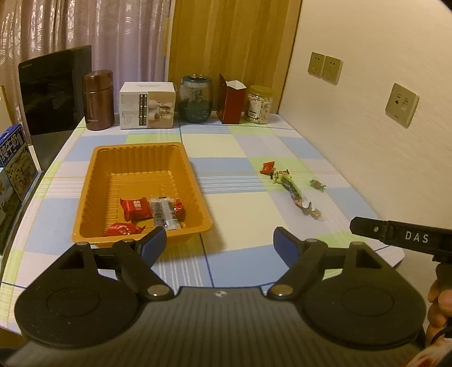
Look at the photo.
Edge to edge, the nut jar at (258, 104) spans 90 mm.
The brown canister at (97, 100) and the red carton at (232, 103) are 466 mm apart.
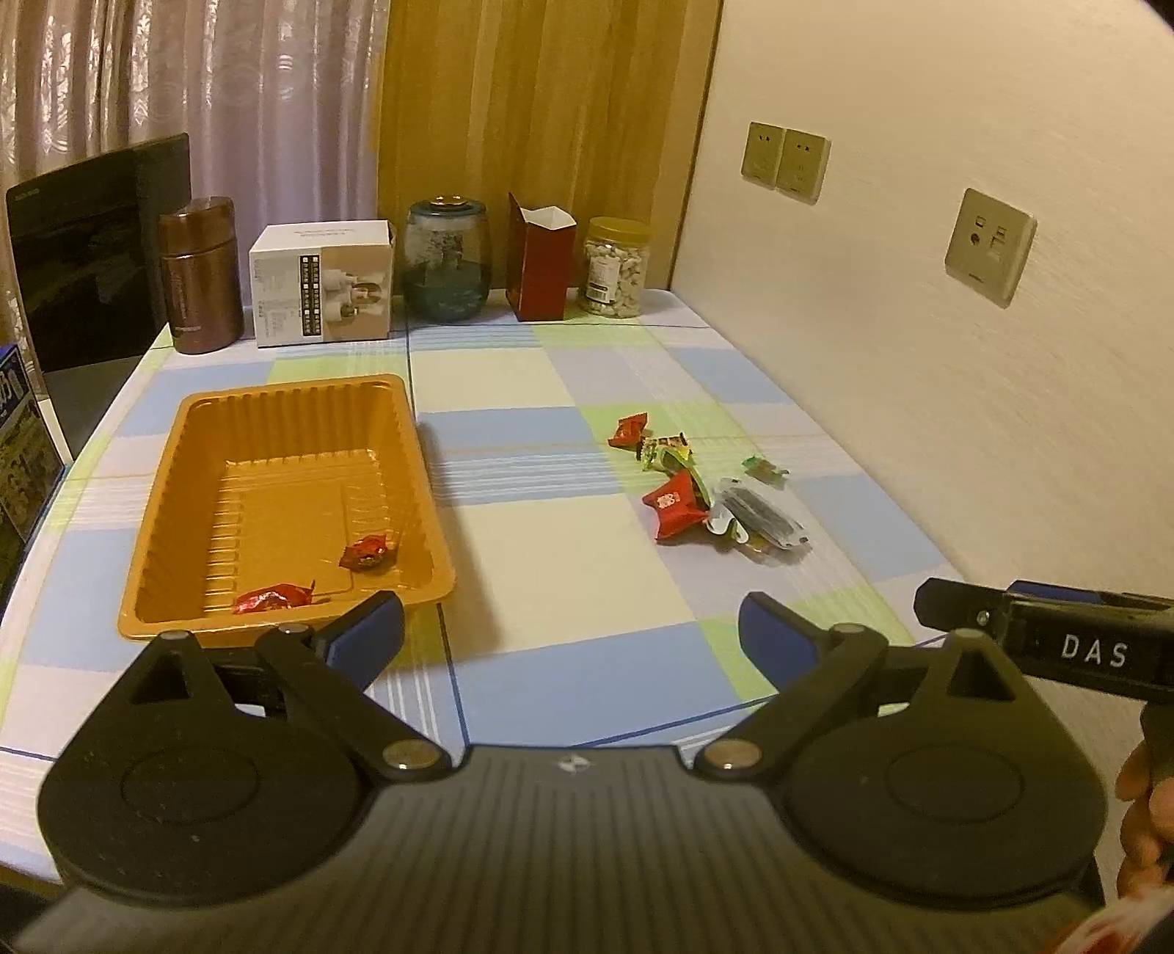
The nut jar at (615, 268) and the white box at (321, 283) are 413 mm apart.
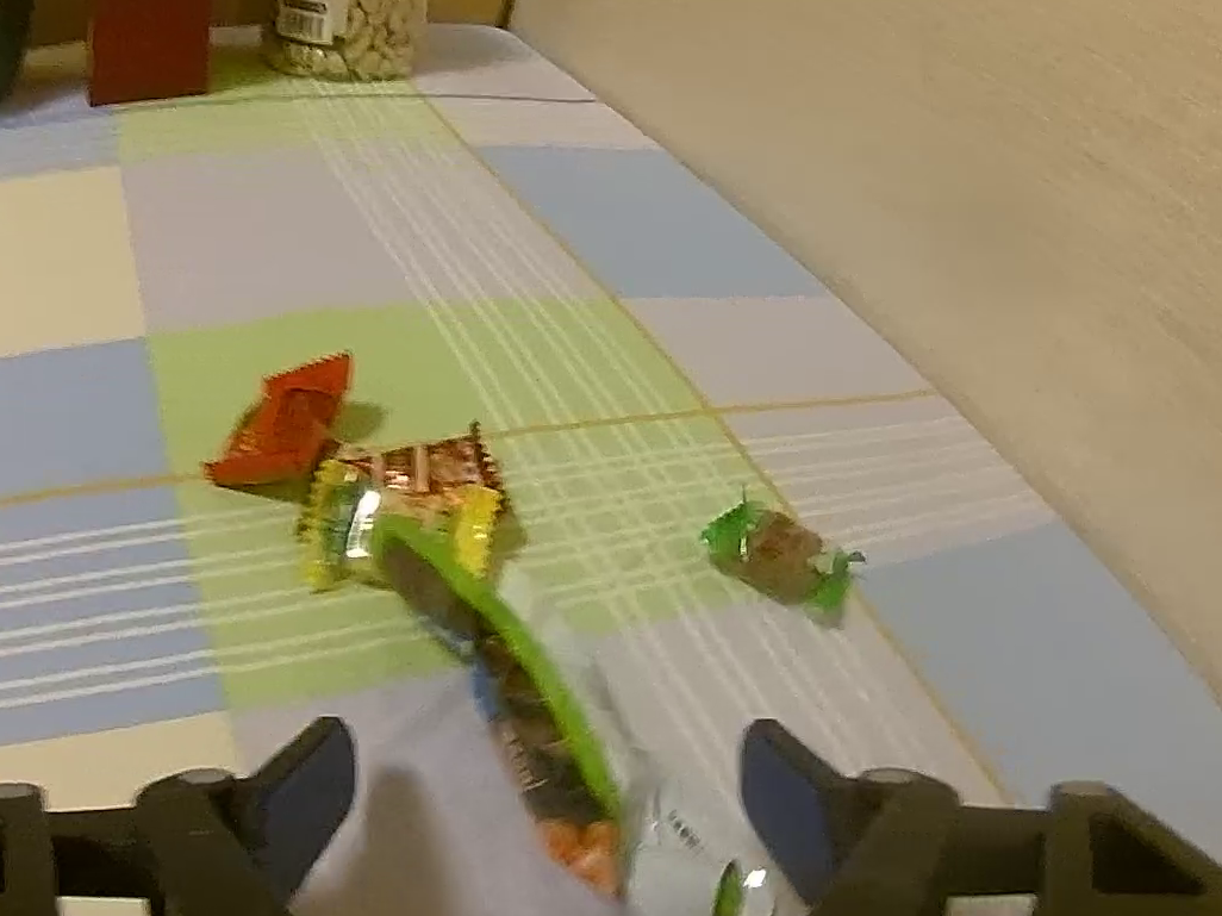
The red wrapper at (286, 427) and the green-wrapped candy at (777, 552) are 137 mm apart.
